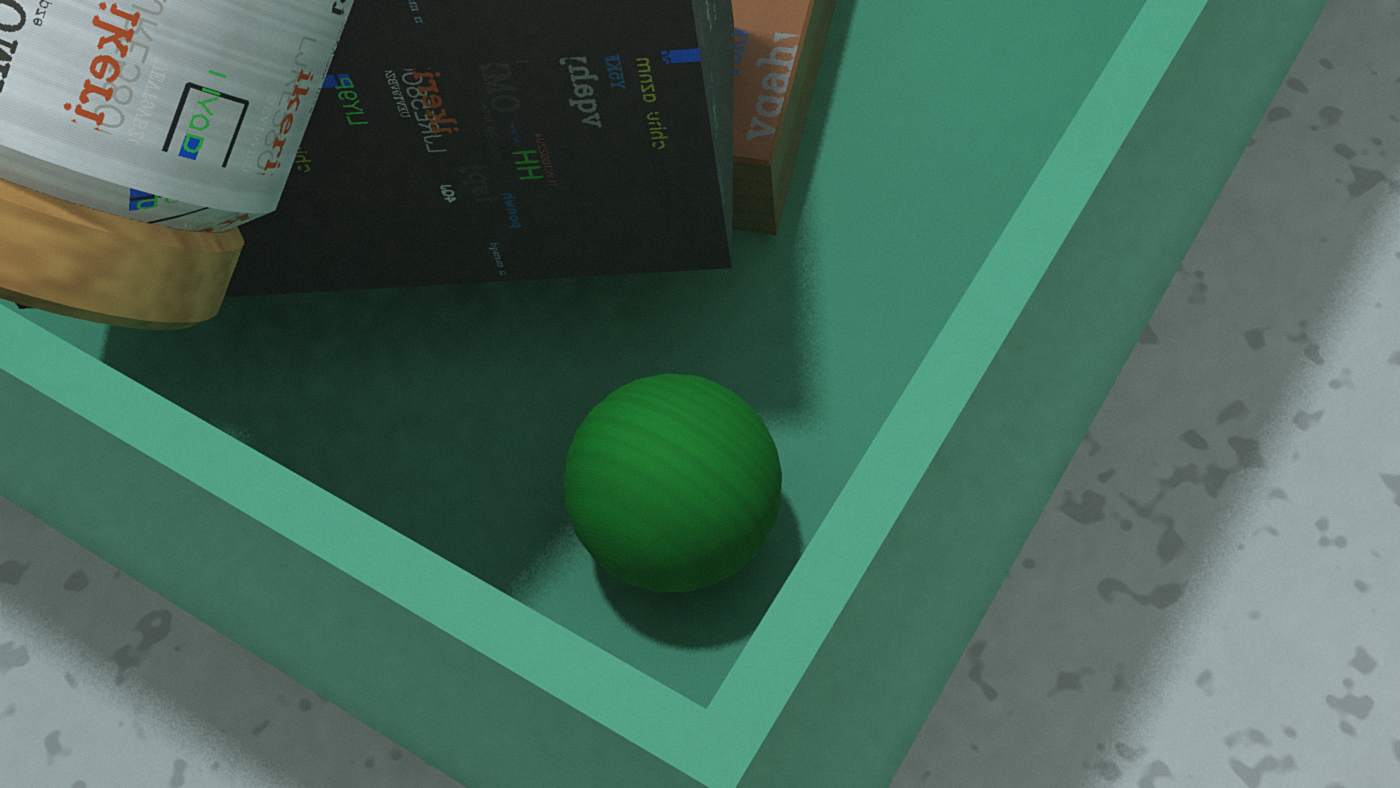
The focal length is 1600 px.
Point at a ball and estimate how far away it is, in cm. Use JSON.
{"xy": [672, 483], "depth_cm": 27.3}
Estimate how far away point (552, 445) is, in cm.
32.1
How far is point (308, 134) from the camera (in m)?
0.270
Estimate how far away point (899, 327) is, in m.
0.327
